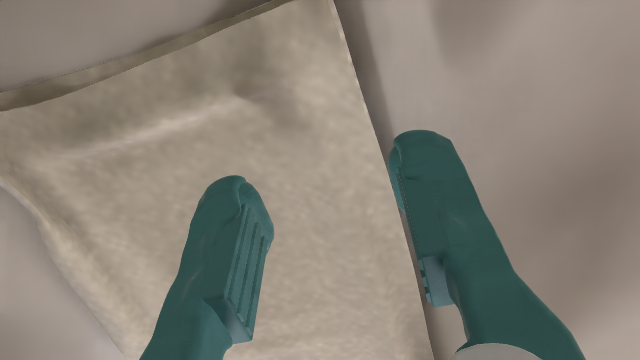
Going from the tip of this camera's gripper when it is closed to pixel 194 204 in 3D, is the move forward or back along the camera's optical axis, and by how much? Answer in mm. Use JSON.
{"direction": "forward", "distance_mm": 34}

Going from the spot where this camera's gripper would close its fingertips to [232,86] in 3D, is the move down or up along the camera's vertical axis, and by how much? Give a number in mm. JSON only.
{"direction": "up", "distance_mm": 28}

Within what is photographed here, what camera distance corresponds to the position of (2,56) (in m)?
0.13

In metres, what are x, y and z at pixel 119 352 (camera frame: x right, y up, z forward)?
(-0.091, -0.078, 0.206)

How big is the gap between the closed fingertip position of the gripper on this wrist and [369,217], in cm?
3.8

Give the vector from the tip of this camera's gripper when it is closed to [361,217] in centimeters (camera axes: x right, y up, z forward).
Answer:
(1.2, -1.0, 3.1)

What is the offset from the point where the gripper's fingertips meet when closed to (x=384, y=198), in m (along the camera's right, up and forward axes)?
(0.019, -0.003, 0.029)

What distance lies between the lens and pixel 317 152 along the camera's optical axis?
5.52 inches

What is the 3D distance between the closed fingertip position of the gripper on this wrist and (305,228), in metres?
0.04

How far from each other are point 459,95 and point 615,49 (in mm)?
44

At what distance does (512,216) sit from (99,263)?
15.2 centimetres

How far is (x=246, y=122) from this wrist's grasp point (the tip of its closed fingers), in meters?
0.04

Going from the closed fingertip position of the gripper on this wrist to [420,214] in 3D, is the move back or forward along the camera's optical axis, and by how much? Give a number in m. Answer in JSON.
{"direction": "back", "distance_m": 0.030}

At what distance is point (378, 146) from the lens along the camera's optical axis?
0.14 meters

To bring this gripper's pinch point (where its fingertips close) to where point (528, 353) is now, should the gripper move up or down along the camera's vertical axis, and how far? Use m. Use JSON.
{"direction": "down", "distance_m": 0.021}

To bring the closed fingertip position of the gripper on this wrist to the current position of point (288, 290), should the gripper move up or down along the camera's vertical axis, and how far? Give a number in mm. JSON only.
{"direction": "down", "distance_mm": 42}

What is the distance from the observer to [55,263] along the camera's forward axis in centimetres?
16.3

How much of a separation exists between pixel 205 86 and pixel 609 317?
0.631ft

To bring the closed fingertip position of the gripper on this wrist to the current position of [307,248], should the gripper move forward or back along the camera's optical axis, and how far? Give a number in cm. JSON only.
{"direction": "forward", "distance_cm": 4.6}

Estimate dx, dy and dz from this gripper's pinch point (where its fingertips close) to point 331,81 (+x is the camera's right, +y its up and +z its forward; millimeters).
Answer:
(1, 30, 3)
